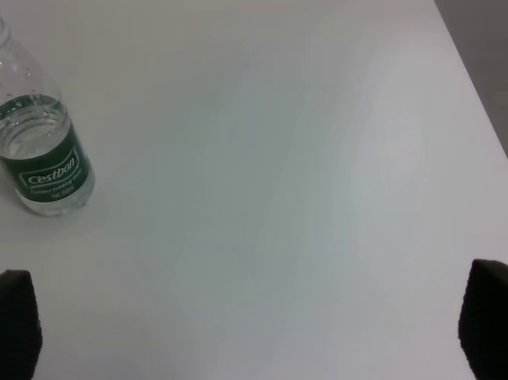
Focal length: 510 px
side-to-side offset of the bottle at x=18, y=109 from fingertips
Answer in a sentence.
The side offset from the fingertips to the bottle at x=18, y=109 works out to 5.4 in left.
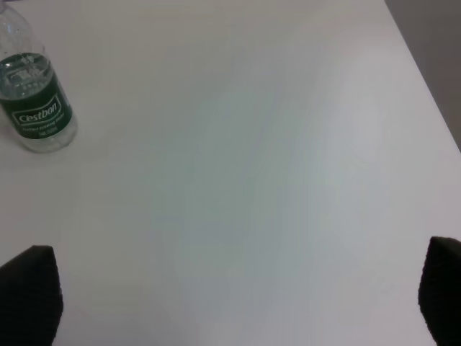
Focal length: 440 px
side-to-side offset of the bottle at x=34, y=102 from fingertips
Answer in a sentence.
The side offset from the fingertips to the bottle at x=34, y=102 works out to 4.9 in left.
